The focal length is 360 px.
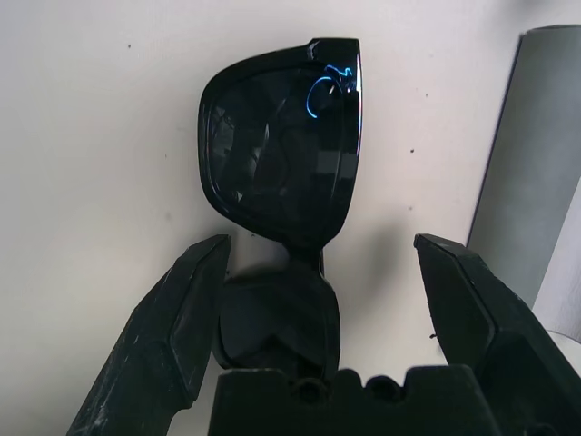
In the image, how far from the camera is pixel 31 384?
152 mm

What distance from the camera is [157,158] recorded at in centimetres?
12.8

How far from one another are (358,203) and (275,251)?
0.137ft

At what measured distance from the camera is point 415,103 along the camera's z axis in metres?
0.144

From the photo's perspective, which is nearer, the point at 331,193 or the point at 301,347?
the point at 331,193

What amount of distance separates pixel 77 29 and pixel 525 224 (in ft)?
0.602

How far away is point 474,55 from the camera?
0.467 ft

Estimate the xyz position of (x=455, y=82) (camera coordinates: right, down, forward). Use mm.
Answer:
(69, -55, 145)

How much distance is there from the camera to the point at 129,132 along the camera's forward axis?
0.122 meters

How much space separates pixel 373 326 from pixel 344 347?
19mm

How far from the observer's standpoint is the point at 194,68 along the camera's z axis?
0.391ft

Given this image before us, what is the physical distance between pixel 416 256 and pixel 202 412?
134mm

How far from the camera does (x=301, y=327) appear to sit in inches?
5.75

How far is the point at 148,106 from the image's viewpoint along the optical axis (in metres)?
0.120

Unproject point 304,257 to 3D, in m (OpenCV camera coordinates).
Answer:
(0.007, 0.015, 0.136)

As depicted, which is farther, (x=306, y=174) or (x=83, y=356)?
(x=83, y=356)

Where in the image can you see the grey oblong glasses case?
[536, 181]

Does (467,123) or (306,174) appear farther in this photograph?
(467,123)
